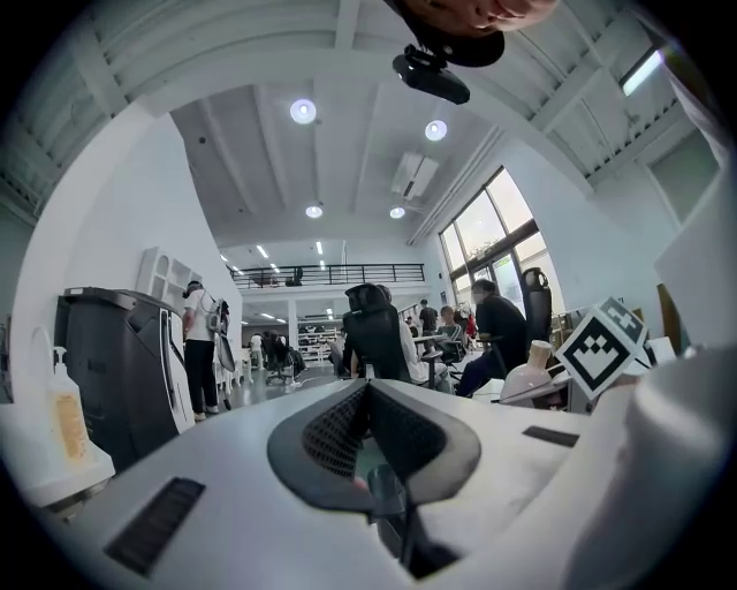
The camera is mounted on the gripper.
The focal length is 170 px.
Distance from camera: which is greater, the spot at (438, 207) or the spot at (263, 149)?

The spot at (438, 207).

What depth would a depth sensor at the camera report for the spot at (496, 333)?

1.12 m.

For this image, determine the depth of the spot at (443, 314).

2.74 m.

What distance is the spot at (234, 343) from the camera at?

3.12 m.

How far off is the spot at (310, 161) from whoever took this picture?

4.36 m.

the depth at the spot at (522, 326)?

1.02 m.

How far from the spot at (263, 149) is the spot at (496, 333)?

6.33 m.

